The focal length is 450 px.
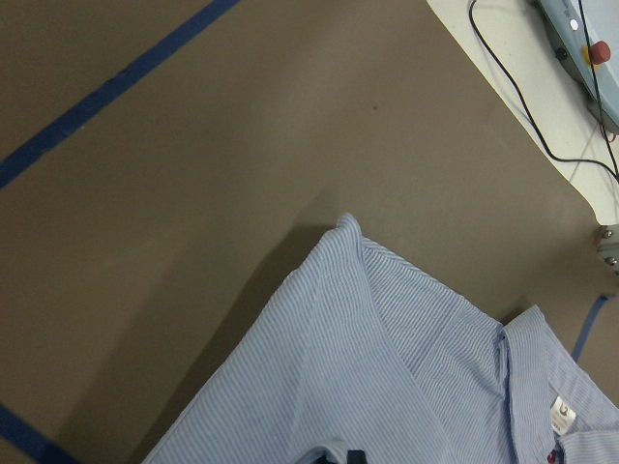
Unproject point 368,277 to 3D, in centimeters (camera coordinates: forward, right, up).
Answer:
(30.5, 3.9, -2.9)

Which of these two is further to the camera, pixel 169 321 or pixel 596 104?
pixel 596 104

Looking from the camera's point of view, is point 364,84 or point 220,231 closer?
point 220,231

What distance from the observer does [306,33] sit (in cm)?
31.4

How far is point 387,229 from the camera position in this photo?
0.322 m

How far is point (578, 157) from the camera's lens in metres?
0.625

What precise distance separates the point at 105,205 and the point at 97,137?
37 millimetres

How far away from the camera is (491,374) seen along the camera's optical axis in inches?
13.29

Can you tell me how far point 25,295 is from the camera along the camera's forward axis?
21.5 cm

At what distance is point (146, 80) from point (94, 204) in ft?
0.257

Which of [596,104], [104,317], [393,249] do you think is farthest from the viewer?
[596,104]

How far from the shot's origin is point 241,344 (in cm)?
24.6

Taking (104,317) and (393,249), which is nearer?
(104,317)

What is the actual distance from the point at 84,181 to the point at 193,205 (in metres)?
0.058

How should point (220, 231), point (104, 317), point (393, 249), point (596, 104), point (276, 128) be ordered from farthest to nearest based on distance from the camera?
point (596, 104) → point (393, 249) → point (276, 128) → point (220, 231) → point (104, 317)

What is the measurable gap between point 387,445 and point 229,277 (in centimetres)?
14.9

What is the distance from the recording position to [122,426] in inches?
8.88

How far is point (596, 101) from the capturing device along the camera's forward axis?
2.057 ft

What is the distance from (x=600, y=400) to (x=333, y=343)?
10.83 inches

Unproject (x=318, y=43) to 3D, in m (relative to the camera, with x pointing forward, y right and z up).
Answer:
(0.318, 0.006, 0.135)

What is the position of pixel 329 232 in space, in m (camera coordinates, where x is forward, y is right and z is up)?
(0.275, 0.012, 0.001)

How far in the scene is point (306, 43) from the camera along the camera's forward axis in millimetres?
313

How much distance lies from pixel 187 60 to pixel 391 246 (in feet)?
0.595
